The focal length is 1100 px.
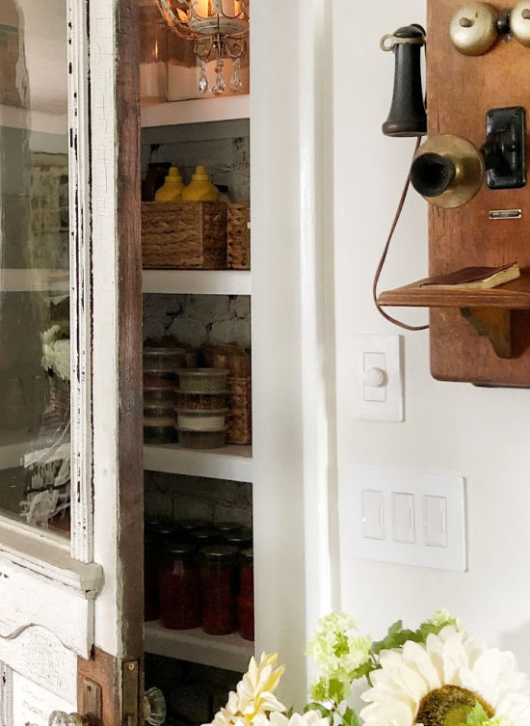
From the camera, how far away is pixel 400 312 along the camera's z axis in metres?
1.51

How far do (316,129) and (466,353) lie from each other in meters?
0.40

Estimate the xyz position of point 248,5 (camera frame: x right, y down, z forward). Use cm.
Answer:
(-3, -62, 188)

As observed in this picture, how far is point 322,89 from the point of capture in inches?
60.3

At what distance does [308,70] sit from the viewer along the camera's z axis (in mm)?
1522

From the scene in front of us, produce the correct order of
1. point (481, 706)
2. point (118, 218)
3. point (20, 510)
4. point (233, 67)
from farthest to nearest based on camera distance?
point (233, 67) > point (20, 510) > point (118, 218) > point (481, 706)

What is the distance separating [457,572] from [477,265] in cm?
43

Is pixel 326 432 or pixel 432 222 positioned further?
pixel 326 432

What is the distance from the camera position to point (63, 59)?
1513mm

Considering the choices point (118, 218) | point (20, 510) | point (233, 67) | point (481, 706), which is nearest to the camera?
point (481, 706)

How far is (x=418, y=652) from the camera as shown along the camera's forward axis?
47.5 inches

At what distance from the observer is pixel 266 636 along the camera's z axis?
161cm

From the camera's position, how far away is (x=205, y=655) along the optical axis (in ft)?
6.33

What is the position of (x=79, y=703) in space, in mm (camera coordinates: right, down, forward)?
(-245, 449, 1450)

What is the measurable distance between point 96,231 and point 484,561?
0.66 meters

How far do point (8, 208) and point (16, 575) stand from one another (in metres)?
0.56

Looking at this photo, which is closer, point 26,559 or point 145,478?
point 26,559

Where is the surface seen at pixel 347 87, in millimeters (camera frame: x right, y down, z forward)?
(114, -382, 1521)

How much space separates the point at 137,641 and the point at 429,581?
1.31 ft

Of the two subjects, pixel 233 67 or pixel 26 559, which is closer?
pixel 26 559

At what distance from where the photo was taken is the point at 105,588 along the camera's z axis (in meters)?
1.42

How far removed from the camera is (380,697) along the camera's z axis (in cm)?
116

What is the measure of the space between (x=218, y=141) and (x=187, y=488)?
736 mm
